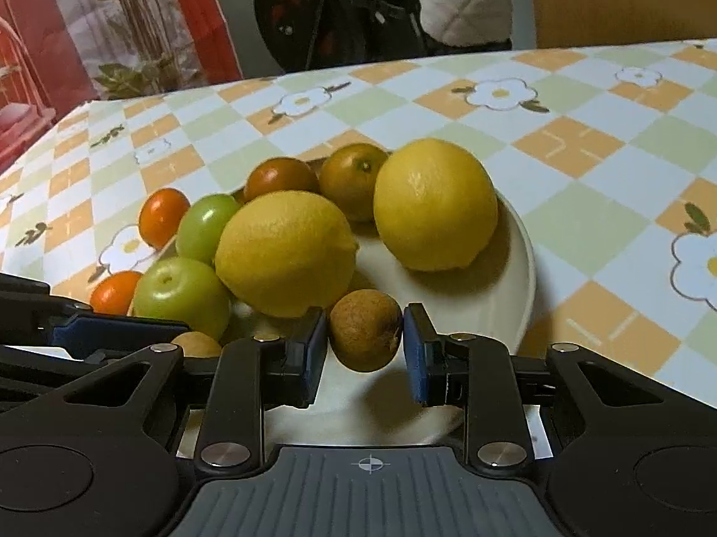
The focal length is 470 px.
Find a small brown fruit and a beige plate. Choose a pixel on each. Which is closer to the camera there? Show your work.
Small brown fruit: pixel (363, 324), depth ≈ 13.3 cm
Beige plate: pixel (489, 296), depth ≈ 19.9 cm
Compare the depths: 13.3 < 19.9
Closer: small brown fruit
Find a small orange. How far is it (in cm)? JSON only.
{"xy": [164, 208], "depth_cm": 28.2}
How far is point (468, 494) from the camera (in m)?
0.05
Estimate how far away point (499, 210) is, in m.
0.21
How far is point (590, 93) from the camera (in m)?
0.33
